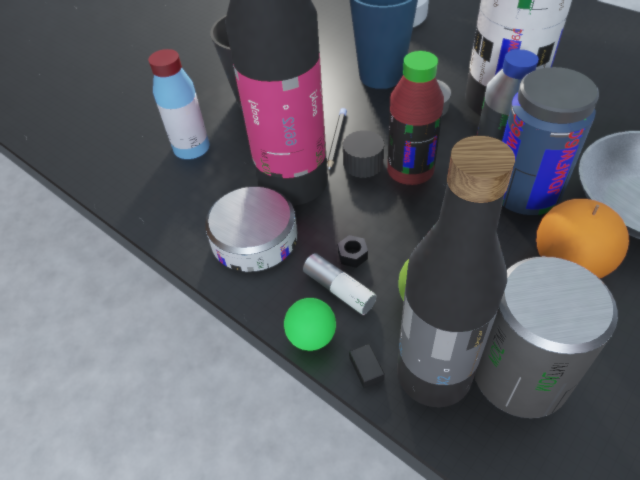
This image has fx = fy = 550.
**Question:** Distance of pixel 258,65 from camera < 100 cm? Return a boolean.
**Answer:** True

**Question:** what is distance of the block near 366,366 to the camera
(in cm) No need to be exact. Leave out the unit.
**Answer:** 44

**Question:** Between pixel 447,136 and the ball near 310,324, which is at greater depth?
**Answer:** pixel 447,136

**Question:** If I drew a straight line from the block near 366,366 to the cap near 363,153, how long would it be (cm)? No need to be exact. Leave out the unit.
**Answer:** 23

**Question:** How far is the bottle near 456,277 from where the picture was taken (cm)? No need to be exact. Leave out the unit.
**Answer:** 31

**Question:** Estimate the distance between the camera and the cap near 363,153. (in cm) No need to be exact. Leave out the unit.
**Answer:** 57

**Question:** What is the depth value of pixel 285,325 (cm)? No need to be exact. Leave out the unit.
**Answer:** 44

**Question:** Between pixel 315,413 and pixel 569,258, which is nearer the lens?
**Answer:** pixel 569,258

